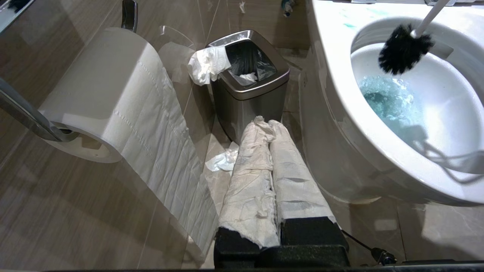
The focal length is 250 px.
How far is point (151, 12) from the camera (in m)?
0.408
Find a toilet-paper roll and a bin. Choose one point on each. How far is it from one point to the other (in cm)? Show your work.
Toilet-paper roll: pixel (111, 101), depth ≈ 20.4 cm
Bin: pixel (246, 99), depth ≈ 64.6 cm
Difference across the image ≈ 14.0 cm
Depth difference = 64.6 − 20.4 = 44.2 cm
Distance = √(difference across the image² + depth difference²) = √(14.0² + 44.2²) = 46.4 cm
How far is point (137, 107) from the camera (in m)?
0.229
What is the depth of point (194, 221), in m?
0.441
